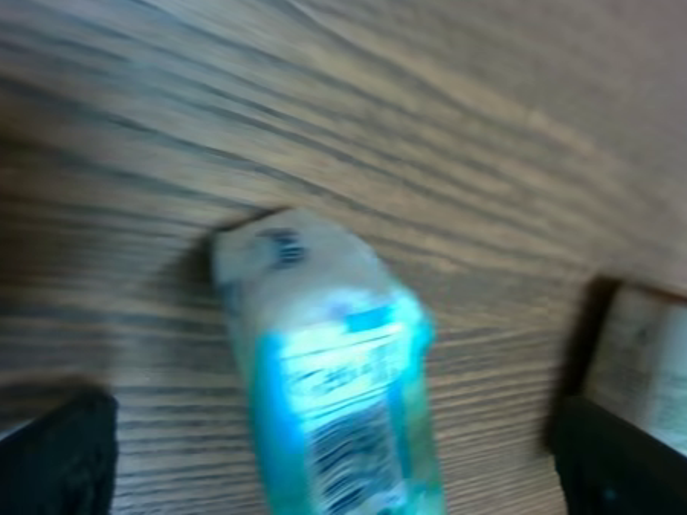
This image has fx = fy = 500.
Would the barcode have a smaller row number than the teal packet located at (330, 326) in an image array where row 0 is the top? No
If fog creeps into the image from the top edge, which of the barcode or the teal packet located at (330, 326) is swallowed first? The teal packet
